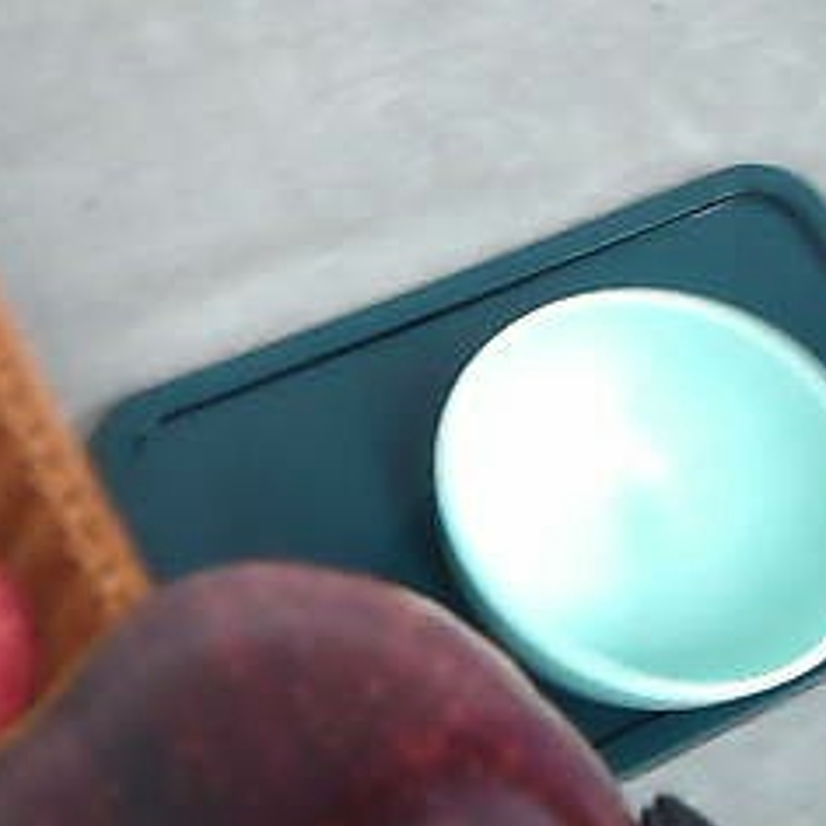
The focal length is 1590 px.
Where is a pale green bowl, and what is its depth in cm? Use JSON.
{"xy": [666, 505], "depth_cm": 47.6}
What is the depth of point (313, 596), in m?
0.114
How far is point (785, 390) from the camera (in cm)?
45.3
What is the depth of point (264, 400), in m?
0.487
